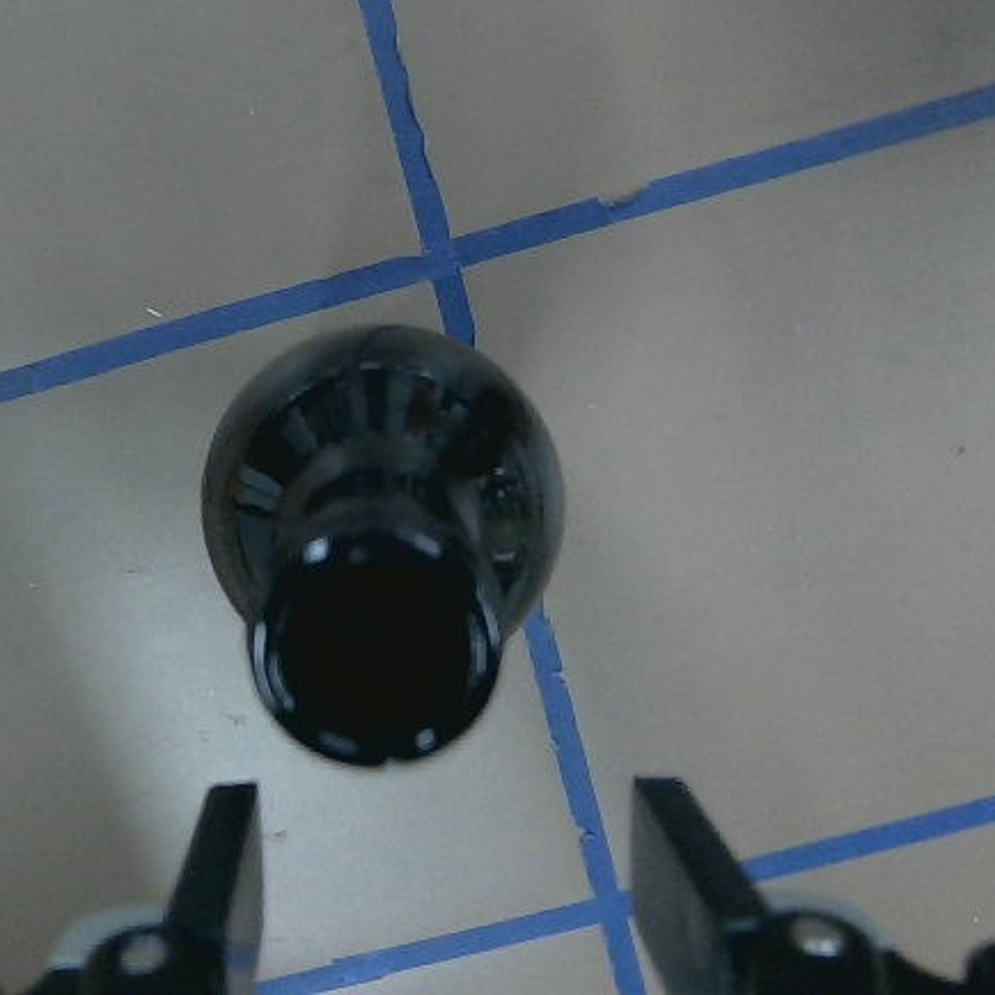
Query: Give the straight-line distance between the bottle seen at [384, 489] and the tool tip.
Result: about 0.053m
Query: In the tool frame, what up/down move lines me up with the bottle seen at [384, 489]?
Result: 0.052m up
